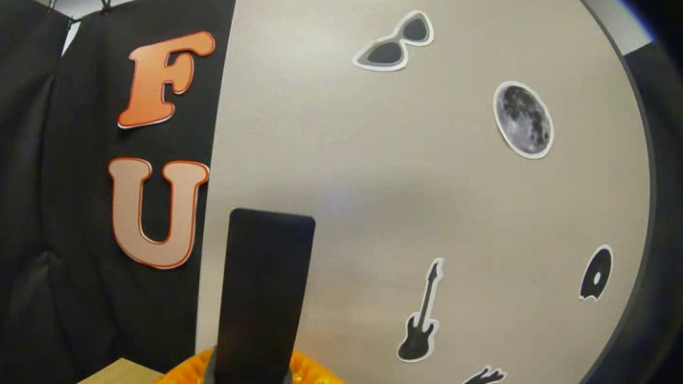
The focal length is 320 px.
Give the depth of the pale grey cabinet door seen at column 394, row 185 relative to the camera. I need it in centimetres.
It's roughly 18 centimetres from the lens.
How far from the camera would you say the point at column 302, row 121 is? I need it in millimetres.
Depth: 184 millimetres.
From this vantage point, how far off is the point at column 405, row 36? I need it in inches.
Approximately 7 inches.
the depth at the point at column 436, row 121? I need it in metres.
Somewhere near 0.19 metres.
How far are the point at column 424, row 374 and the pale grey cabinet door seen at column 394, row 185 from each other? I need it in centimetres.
15 centimetres
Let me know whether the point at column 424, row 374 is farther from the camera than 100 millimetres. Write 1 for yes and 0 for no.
1
